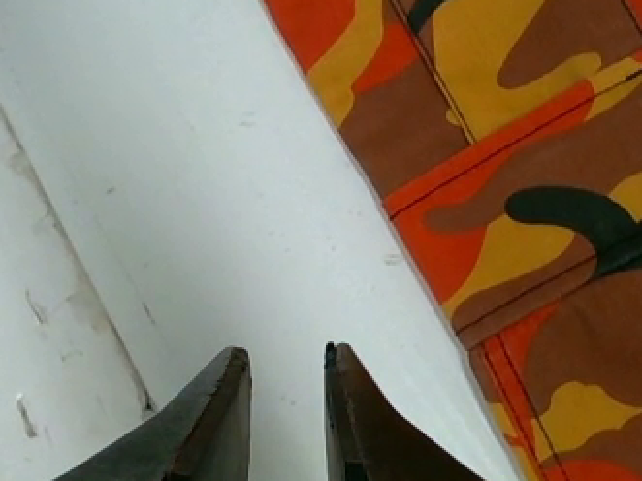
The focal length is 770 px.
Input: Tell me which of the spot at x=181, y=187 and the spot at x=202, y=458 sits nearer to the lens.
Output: spot at x=202, y=458
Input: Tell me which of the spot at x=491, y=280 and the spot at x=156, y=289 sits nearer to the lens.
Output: spot at x=491, y=280
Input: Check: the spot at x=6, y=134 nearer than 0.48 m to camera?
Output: yep
